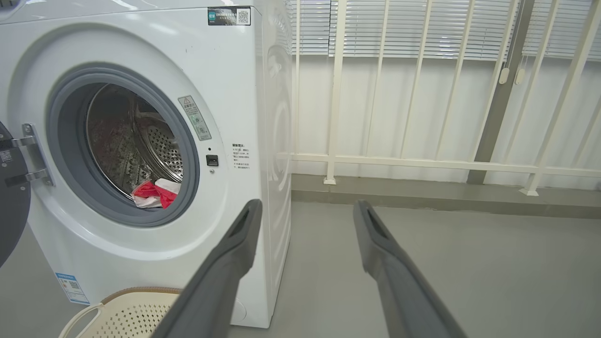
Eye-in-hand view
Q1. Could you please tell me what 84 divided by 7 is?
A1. It is 12

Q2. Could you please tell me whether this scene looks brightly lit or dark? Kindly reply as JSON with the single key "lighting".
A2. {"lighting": "brightly lit"}

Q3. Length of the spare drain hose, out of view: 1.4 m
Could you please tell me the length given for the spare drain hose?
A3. 1.4 m

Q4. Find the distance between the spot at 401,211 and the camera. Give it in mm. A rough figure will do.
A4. 1271 millimeters, roughly.

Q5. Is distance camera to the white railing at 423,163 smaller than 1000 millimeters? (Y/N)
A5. N.

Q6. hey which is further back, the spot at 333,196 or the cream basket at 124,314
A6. The spot at 333,196 is more distant.

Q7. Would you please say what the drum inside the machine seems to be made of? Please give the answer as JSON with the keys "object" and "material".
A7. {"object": "drum", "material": "metal"}

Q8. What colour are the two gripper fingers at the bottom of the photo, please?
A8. Dark grey

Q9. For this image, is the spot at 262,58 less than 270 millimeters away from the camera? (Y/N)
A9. N.

